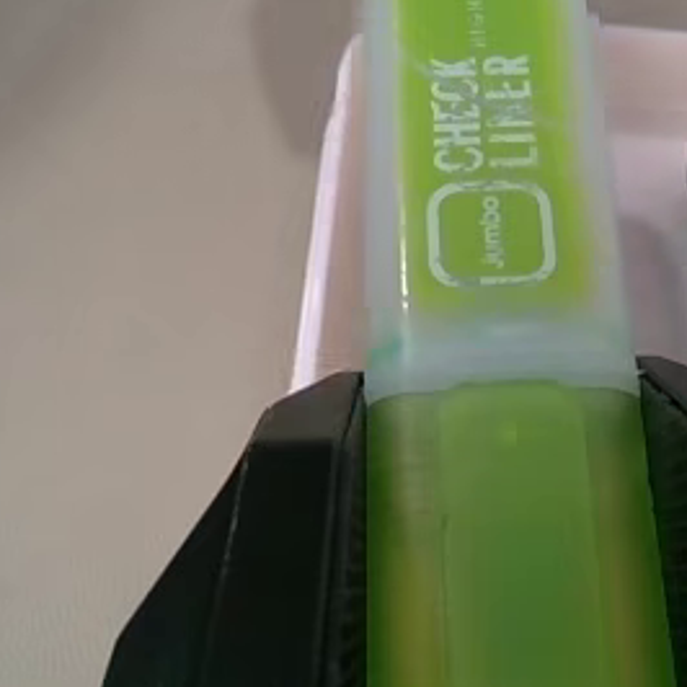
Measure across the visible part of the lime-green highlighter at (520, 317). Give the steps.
Physical size ≈ 2.3 cm
Edges: (371, 322), (626, 315)
Apparent size = √((626 − 371)² + (322 − 315)²) = 255 px
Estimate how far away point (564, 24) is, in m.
0.109
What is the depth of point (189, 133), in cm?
17.6
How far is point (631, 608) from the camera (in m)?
0.081
